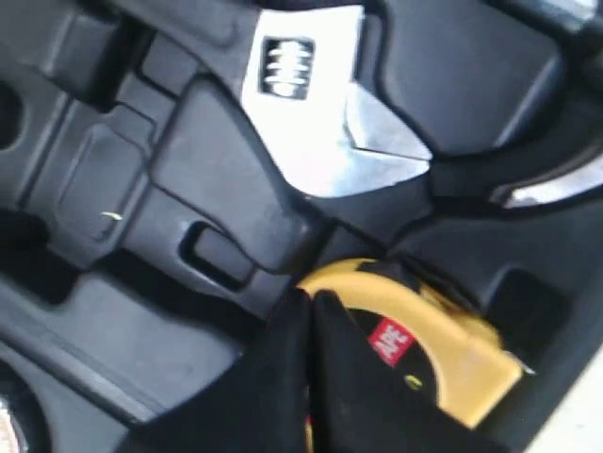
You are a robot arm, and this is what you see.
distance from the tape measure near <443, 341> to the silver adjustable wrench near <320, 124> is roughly 6 cm
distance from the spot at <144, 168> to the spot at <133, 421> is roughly 8 cm
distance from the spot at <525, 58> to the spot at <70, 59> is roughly 13 cm
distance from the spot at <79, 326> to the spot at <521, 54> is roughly 14 cm
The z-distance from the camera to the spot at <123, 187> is 16 cm.
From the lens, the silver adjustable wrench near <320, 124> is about 12 cm away.
